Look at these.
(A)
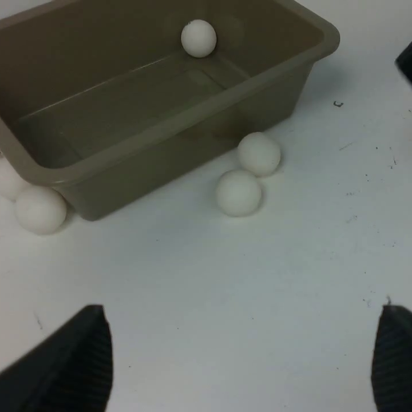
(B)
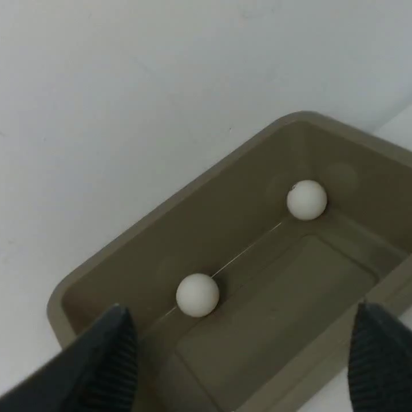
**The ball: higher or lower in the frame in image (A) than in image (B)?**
higher

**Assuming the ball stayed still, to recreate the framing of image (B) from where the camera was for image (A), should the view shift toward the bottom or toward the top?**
toward the top

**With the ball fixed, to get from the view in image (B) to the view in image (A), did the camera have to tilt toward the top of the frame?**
no

